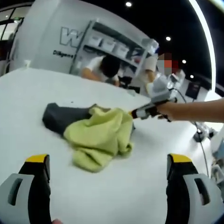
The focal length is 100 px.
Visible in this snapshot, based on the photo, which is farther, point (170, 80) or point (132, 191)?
point (170, 80)

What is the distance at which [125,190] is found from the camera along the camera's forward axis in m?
0.148

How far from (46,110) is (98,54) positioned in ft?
8.264

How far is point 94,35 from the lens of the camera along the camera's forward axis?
1631mm

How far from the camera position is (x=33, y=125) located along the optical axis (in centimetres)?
18.9

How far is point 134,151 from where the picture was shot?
0.877ft

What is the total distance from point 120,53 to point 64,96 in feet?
7.106

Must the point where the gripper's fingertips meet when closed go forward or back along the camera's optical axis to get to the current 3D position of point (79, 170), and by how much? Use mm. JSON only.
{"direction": "forward", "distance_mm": 33}

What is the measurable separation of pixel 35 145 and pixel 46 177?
0.131 metres

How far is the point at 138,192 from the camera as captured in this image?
0.486ft

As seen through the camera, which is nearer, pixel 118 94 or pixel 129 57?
pixel 118 94

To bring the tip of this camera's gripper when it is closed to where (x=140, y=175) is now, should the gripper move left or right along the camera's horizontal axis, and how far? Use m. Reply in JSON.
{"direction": "right", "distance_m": 0.074}

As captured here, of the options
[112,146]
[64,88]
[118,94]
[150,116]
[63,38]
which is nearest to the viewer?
[112,146]

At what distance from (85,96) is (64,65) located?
222.7cm

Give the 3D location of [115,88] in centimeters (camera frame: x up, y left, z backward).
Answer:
(23.3, -3.6, -98.7)

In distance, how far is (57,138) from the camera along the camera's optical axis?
19.6 centimetres

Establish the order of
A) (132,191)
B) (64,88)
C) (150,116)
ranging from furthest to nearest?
(150,116) → (64,88) → (132,191)

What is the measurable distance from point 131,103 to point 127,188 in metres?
0.625

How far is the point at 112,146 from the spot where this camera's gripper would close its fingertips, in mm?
89

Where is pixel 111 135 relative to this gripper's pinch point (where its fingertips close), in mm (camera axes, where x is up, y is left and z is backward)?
(-1, -5, -91)

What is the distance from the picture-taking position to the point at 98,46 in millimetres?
1870

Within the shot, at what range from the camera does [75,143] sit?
0.650 feet

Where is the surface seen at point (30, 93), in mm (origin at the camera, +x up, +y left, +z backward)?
(77, 329, -294)

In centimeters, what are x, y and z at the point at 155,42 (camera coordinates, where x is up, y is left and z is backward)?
(201.0, -126.3, -214.5)

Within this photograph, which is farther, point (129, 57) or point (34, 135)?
point (129, 57)

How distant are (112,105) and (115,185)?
1.345 feet

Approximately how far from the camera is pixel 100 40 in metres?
1.735
